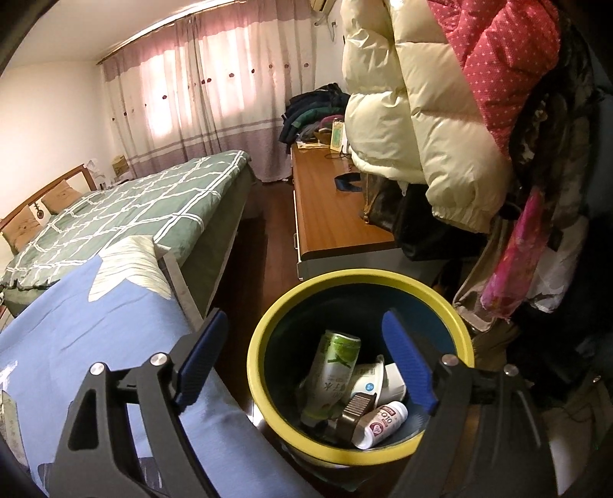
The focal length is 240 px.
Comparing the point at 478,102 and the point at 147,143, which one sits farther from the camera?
the point at 147,143

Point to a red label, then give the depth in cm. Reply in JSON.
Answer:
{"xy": [382, 421], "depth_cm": 22.7}

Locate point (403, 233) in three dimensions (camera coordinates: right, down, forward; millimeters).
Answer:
(180, -33, 400)

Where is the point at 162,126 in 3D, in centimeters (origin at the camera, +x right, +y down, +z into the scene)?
(-192.6, -169.9, 245.4)

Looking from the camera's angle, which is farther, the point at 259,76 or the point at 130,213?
the point at 259,76

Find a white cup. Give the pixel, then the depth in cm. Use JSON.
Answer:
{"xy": [367, 383], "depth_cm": 29.8}

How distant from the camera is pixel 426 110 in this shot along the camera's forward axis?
0.640 feet

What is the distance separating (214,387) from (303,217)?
64.2 cm

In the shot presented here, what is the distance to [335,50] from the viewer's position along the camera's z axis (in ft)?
7.107

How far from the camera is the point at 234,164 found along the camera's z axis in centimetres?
169.9

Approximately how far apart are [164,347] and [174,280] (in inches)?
11.48

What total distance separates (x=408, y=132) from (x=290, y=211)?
7.121 ft

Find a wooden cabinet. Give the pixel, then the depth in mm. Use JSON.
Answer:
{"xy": [333, 215], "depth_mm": 753}

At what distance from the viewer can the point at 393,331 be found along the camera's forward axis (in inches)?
3.85

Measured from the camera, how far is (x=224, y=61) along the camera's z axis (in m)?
2.102

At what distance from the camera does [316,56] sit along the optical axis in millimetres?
2261

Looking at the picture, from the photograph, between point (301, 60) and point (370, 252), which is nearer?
point (370, 252)

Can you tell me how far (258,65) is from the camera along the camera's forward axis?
218.7 cm

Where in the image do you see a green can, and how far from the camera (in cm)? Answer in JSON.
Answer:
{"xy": [333, 368], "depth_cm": 29.5}

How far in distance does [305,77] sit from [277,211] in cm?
184.2

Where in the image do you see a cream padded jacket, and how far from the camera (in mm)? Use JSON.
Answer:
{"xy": [421, 115], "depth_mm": 203}

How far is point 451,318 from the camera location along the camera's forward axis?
228 mm
